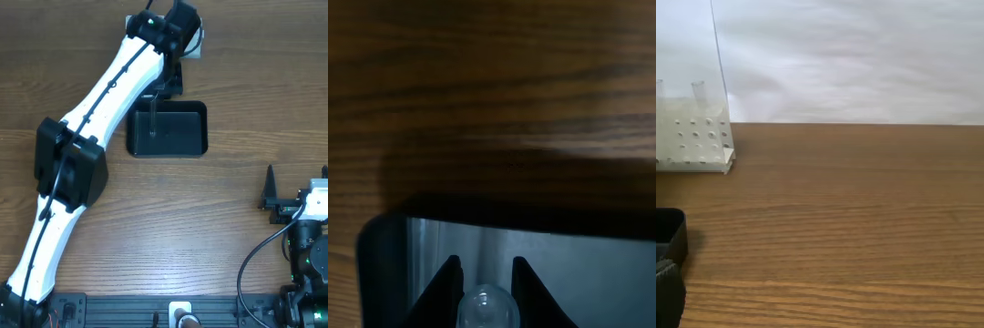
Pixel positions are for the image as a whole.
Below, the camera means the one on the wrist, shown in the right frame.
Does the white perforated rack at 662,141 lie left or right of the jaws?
Left.
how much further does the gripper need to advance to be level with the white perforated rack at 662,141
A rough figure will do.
~32 centimetres.
